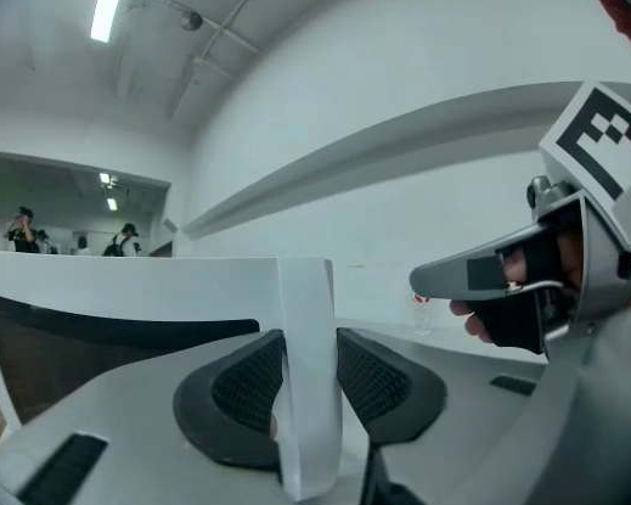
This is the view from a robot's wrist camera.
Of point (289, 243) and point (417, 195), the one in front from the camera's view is point (417, 195).
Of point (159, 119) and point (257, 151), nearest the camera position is point (257, 151).
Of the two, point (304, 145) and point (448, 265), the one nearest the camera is point (448, 265).
